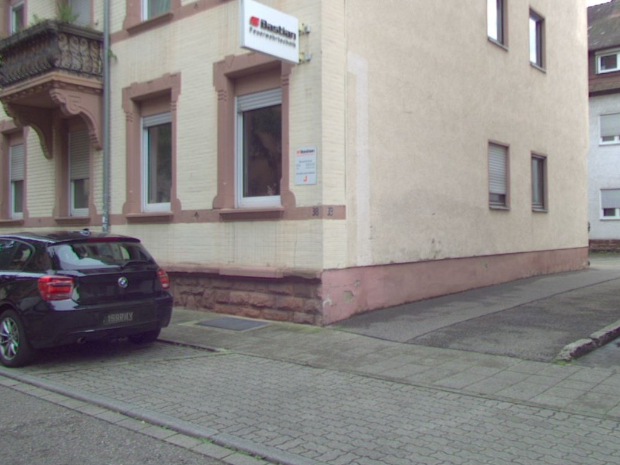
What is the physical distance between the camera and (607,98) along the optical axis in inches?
1077

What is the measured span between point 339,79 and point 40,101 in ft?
23.2

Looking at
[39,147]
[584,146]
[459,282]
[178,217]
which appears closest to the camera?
[178,217]

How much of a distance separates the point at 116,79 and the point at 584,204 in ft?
40.7

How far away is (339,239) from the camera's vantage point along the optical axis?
8.28 meters

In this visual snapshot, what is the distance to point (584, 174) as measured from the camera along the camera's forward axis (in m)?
16.3

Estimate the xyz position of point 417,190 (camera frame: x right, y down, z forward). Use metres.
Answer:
(1.78, -0.67, 9.80)

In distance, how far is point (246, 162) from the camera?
9733 mm

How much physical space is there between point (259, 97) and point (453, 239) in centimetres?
426

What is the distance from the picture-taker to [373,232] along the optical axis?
8.84 meters

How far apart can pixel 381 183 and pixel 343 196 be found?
96cm

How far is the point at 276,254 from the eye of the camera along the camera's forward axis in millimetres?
8662

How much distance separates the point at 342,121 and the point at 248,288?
9.04ft

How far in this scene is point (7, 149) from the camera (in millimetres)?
15022

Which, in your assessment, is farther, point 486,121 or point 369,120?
point 486,121

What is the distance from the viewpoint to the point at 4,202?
15.0 meters

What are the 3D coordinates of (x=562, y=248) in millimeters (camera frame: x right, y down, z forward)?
(6438, 409, 14943)

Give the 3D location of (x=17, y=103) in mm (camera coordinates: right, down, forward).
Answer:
(-5880, -2547, 12568)

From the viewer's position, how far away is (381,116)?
9.07 meters

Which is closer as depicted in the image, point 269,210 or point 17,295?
point 17,295

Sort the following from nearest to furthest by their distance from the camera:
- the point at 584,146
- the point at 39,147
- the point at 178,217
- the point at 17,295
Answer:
the point at 17,295 → the point at 178,217 → the point at 39,147 → the point at 584,146

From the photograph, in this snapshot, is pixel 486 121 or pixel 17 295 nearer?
pixel 17 295

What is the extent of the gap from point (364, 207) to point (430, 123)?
7.85 ft
